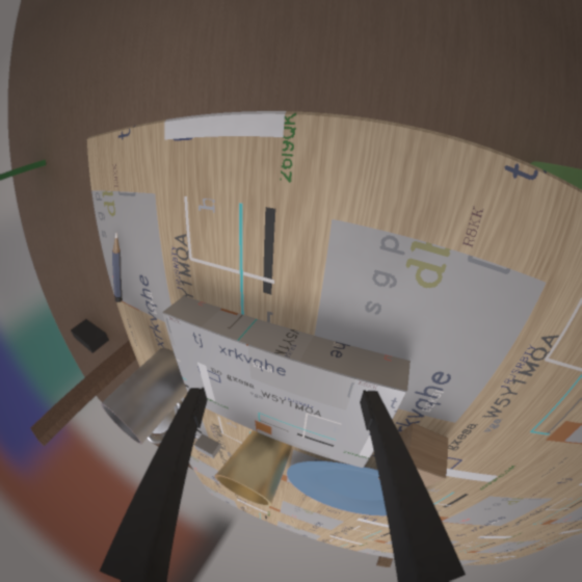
Query: How far is the spot at (491, 75) from where the picture was taken?
[a] 32.3 inches [b] 19.0 inches
Result: [b]
Query: For the log: distance between the cup at (256, 469) and the box at (284, 378)?
[a] 4.6 inches [b] 8.7 inches
Result: [a]
Query: Estimate the true distance between the pencil at (116, 270) and the block at (427, 452).
[a] 14.5 inches [b] 9.2 inches [c] 22.9 inches
Result: [a]
Query: Farther one, the pencil at (116, 270) or the cup at (256, 469)?
[a] the pencil [b] the cup
Result: [a]
Query: i need the depth for the plate at (340, 485)
[a] 18.3 inches [b] 8.8 inches [c] 26.3 inches [d] 12.7 inches
Result: [d]
Query: depth from camera for the block at (427, 452)
[a] 14.6 inches [b] 28.7 inches [c] 7.4 inches [d] 56.6 inches
Result: [c]
